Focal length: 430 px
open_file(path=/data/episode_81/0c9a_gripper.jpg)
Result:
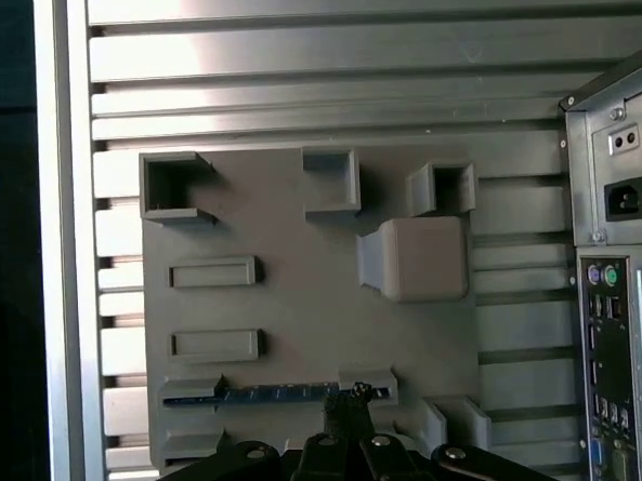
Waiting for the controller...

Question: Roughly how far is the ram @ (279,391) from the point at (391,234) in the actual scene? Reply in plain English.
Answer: Roughly 16.1 centimeters.

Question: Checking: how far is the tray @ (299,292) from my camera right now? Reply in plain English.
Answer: The camera is 28.0 centimeters from the tray @ (299,292).

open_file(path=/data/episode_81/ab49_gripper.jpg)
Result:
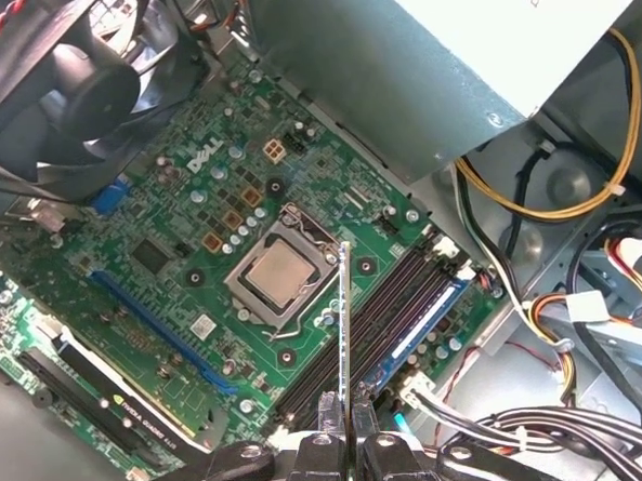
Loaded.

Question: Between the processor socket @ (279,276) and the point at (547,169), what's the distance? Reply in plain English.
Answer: Around 19.4 centimeters, point to point.

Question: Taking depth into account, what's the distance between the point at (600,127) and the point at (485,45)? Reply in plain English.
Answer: Just about 17.5 centimeters.

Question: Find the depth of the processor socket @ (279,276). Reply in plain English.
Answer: I'd estimate 26.2 centimeters.

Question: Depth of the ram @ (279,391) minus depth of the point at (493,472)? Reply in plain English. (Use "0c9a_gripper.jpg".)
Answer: Estimated 16.5 centimeters.

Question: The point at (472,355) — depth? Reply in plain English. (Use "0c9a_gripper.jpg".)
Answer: That's 28.3 centimeters.

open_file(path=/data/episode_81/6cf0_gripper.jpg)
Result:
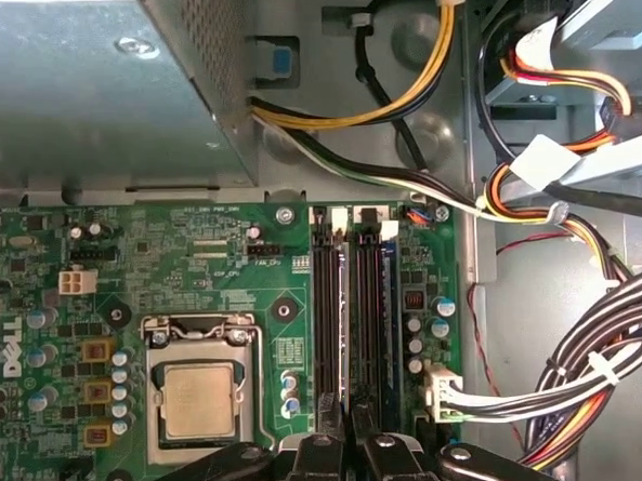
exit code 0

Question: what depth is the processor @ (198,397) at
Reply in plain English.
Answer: Estimated at 18.7 centimeters.

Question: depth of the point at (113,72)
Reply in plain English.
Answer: 7.8 centimeters or so.

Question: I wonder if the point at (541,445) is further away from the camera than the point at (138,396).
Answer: No.

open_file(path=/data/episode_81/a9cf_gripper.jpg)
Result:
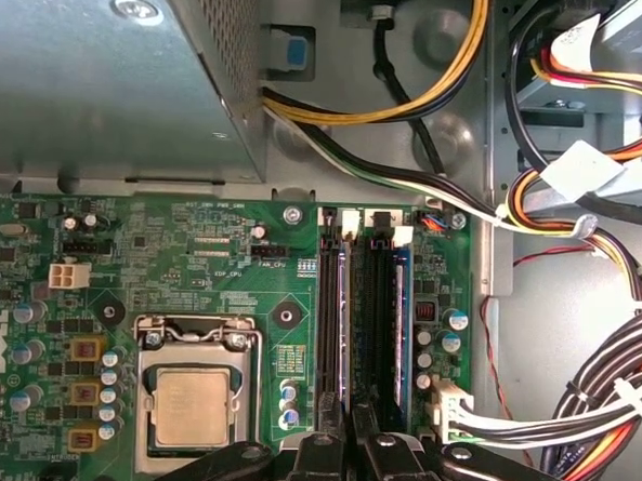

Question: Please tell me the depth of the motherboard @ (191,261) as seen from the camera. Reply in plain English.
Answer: It's about 18.4 centimeters away.

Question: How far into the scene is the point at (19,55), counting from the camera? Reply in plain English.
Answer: Maybe 7.3 centimeters.

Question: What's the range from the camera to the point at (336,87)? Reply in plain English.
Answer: It's 20.2 centimeters away.

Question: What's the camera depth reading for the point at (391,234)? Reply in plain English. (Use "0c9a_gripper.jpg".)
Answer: Close to 14.5 centimeters.

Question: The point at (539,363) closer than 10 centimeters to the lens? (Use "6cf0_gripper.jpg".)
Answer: No.

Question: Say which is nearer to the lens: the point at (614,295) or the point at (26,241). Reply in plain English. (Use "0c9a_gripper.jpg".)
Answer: The point at (614,295) is closest.

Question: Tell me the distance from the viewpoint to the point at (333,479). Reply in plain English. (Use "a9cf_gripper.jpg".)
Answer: Somewhere near 8.2 centimeters.

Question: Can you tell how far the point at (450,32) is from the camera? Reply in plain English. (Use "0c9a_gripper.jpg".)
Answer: The camera is 29.7 centimeters from the point at (450,32).

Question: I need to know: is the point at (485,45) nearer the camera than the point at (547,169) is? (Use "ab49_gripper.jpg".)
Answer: Yes.

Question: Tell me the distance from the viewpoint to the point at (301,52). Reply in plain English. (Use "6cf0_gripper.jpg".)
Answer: Close to 21.3 centimeters.

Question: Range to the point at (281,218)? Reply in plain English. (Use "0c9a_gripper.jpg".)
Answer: Approximately 28.1 centimeters.

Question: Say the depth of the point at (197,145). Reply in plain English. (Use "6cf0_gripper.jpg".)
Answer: Approximately 13.0 centimeters.

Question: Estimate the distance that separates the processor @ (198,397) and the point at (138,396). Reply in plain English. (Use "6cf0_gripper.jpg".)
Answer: It comes to 2.6 centimeters.

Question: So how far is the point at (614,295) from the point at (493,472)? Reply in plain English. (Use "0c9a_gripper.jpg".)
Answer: It's about 20.0 centimeters.

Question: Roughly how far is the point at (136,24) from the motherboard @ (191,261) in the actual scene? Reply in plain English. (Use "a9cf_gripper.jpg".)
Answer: approx 13.2 centimeters

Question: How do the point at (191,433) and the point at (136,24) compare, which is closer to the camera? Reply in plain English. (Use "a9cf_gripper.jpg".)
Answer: The point at (136,24) is closer.

